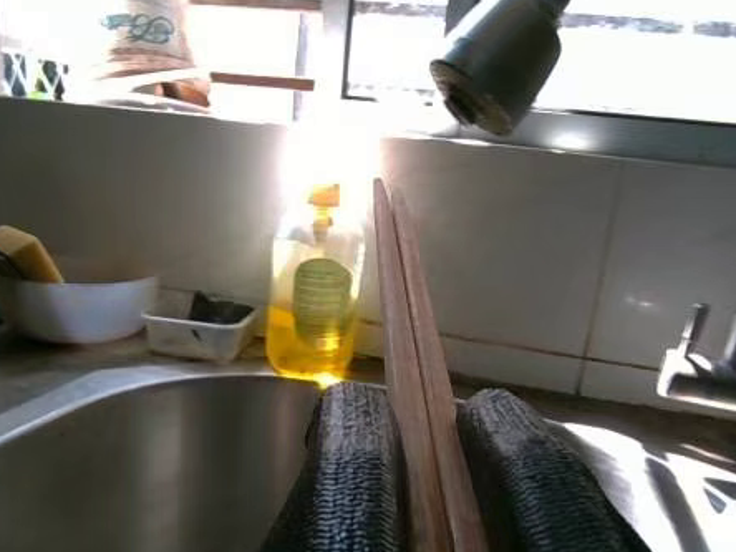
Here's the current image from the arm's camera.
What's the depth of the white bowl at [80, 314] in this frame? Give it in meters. 0.513 meters
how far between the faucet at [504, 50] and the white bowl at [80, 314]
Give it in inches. 14.9 inches
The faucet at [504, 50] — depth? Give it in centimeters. 27.1 centimeters
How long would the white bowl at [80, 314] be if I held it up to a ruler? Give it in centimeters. 10.7 centimeters
